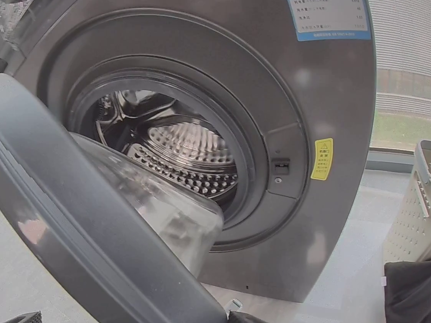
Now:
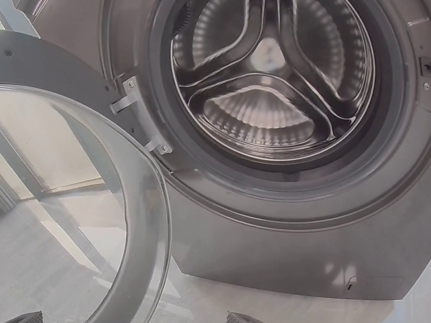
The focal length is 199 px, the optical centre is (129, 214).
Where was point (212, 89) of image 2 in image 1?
[152, 122]
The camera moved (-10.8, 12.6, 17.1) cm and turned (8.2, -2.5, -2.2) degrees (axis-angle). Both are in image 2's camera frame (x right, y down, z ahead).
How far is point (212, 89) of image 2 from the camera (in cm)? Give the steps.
Same point in image 1: (152, 122)
Lens distortion: too large to triangulate
Depth: about 43.7 cm
